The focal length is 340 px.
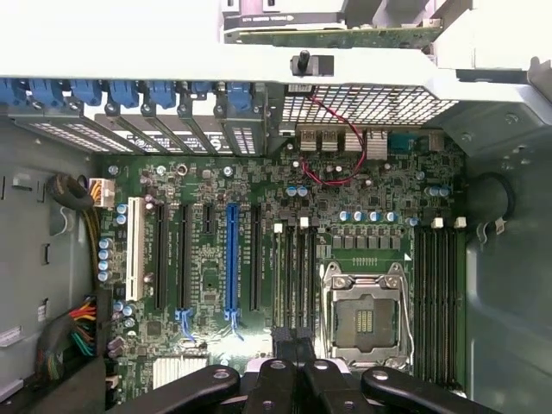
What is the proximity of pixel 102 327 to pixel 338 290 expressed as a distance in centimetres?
19.9

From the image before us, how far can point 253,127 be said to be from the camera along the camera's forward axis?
0.685 ft

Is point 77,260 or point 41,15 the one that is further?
point 41,15

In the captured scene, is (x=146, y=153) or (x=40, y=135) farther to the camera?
(x=146, y=153)

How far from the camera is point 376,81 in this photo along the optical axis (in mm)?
154

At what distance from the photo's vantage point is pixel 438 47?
25.6cm

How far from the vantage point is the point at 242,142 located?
0.251 m

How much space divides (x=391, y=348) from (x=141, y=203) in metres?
0.252

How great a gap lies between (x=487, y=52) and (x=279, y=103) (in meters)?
0.119

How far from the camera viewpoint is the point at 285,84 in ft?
0.511

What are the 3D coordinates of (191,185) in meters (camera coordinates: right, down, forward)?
(-0.074, -0.023, 0.303)

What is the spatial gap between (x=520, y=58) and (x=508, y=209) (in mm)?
122

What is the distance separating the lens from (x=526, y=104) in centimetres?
17.3

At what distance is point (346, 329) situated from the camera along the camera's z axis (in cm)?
29.9

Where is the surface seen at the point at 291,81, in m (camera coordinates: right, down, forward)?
(0.007, -0.059, 0.154)

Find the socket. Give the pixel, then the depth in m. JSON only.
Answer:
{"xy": [366, 319], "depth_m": 0.300}

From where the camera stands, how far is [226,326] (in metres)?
0.299

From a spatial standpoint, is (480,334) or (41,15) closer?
(480,334)
